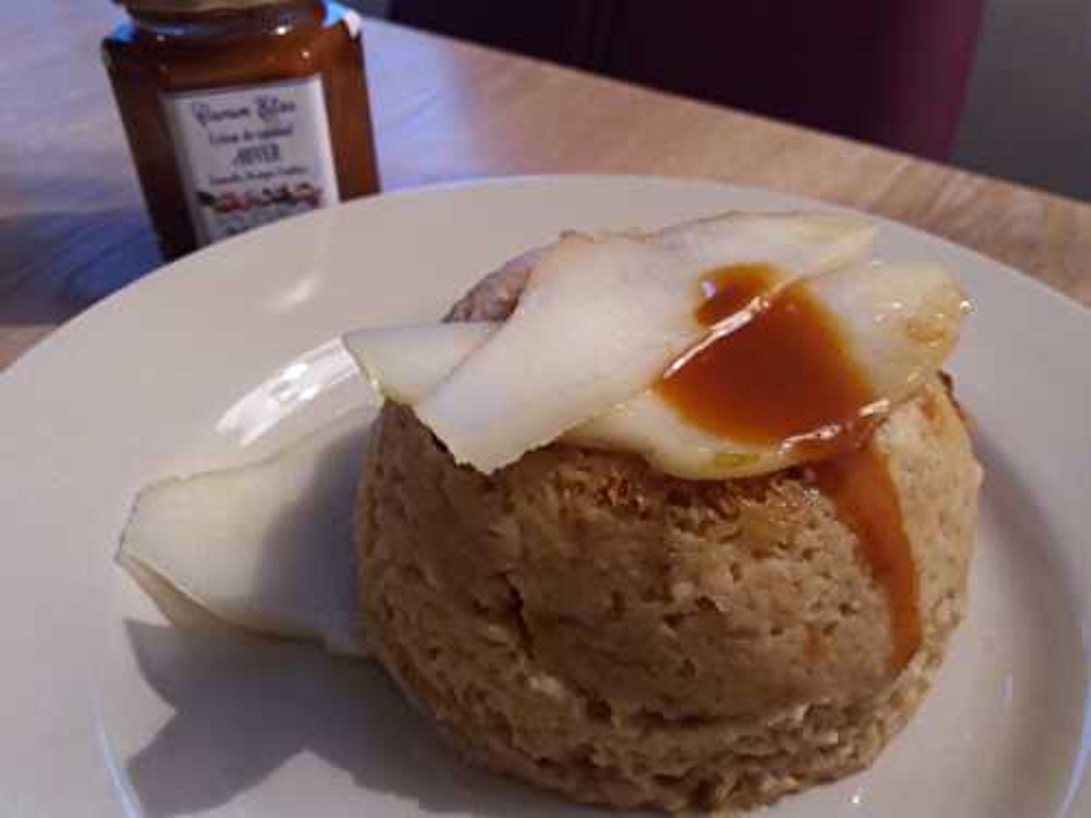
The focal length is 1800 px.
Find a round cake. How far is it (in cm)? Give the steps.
Pixel: (660, 605)
Edge pixels: (363, 592), (956, 618)
Size in the image = √((956 - 363)² + (618 - 592)²) = 594 px
Real size ≈ 9.2 cm
Distance = focal length × real size / size in the image = 1800 × 9.2 / 594 = 27.9 cm
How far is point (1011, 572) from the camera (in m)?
0.318
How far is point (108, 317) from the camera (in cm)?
35.0
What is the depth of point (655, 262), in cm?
28.4
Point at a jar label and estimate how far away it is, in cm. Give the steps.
Pixel: (252, 153)
Edge pixels: (182, 173), (328, 134)
Size in the image = √((328 - 182)² + (173 - 134)²) = 151 px
Real size ≈ 3.1 cm
Distance = focal length × real size / size in the image = 1800 × 3.1 / 151 = 37.0 cm
